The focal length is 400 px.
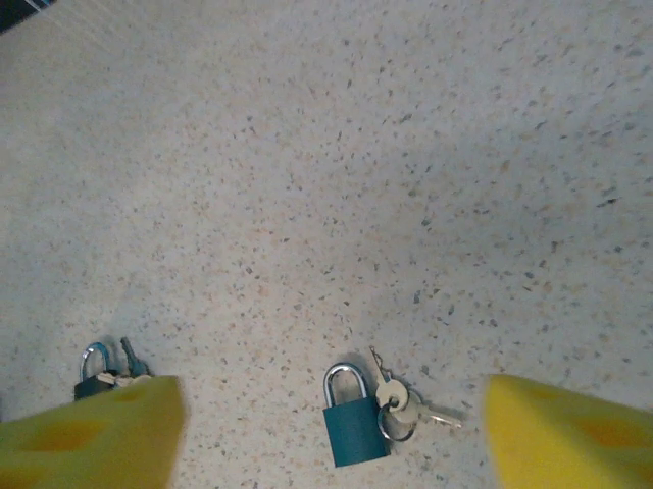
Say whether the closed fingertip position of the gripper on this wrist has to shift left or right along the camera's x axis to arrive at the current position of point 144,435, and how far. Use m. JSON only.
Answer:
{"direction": "left", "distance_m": 0.036}

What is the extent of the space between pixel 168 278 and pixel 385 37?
20.0cm

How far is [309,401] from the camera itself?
19.2cm

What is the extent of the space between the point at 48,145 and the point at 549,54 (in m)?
0.420

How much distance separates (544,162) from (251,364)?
0.566 feet

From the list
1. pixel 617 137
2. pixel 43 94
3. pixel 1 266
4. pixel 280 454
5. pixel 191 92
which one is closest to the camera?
pixel 617 137

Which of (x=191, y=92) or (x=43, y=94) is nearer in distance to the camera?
(x=191, y=92)

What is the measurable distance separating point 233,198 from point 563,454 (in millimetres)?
223

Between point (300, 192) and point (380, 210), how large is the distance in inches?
2.01

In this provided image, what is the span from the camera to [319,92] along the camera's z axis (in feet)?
0.805

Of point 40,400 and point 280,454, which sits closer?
point 280,454

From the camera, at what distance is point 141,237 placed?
28.1cm

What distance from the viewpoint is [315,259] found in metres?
0.213

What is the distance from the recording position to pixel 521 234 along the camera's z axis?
171 mm

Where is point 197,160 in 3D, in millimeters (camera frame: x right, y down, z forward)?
(-91, -61, 277)

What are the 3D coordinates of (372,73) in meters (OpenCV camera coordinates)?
(0.026, -0.102, 0.231)

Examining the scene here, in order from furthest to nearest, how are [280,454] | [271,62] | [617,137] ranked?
1. [271,62]
2. [280,454]
3. [617,137]

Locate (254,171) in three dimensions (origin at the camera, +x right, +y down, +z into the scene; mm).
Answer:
(-46, -48, 251)

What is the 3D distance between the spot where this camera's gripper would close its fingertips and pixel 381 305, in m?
0.100

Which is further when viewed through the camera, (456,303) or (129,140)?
(129,140)

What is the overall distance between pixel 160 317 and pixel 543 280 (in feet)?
0.704

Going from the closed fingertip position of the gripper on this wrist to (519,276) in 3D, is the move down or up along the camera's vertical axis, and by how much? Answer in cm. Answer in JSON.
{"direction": "up", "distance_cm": 2.3}

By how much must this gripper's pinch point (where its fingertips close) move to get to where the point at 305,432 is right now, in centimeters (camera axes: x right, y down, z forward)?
(-1.2, 5.2, 9.5)

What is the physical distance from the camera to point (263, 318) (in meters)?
0.217

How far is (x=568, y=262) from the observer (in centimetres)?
16.0

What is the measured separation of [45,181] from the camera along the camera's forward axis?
363 millimetres

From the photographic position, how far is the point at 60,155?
364 mm
